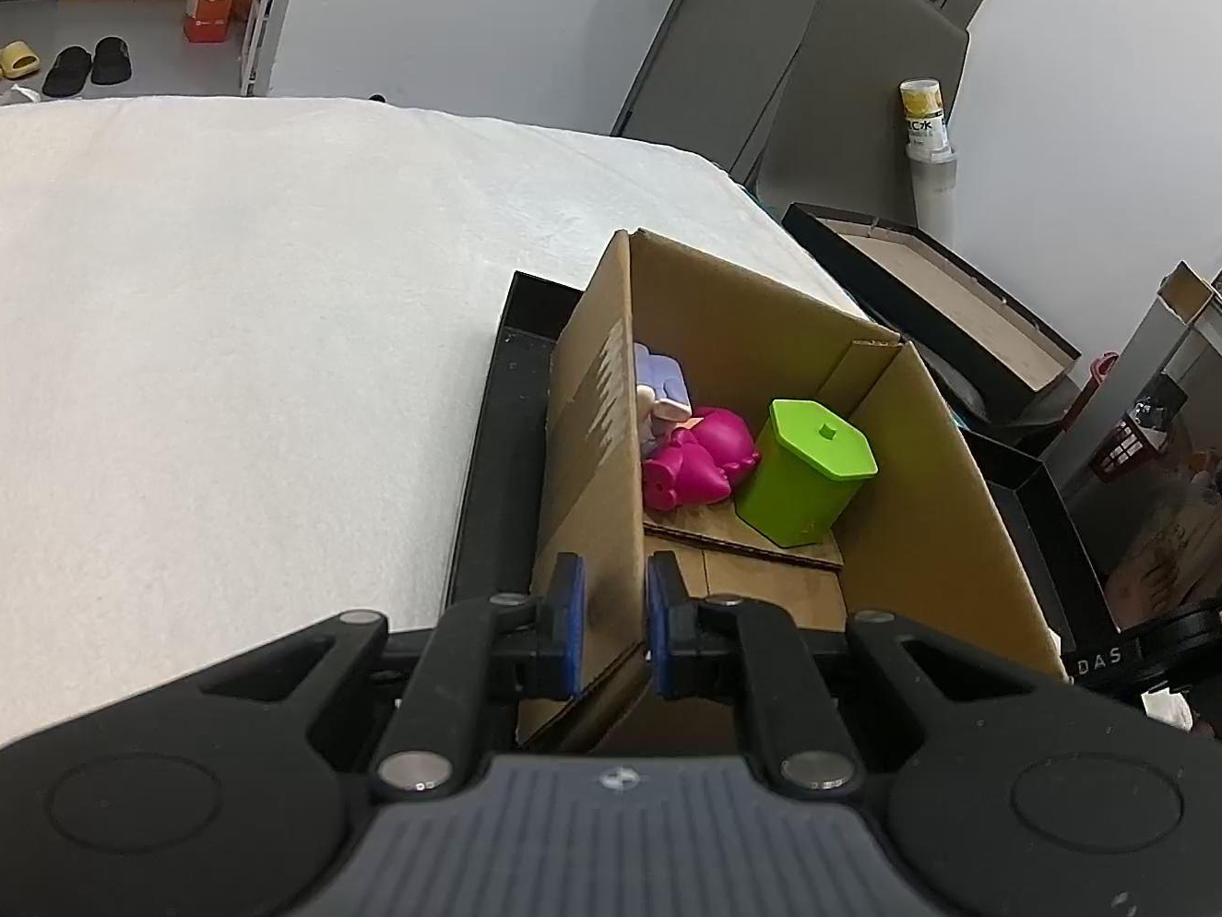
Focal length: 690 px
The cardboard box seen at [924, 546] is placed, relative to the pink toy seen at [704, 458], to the right in this shot.
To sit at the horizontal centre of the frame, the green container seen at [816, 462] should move left.
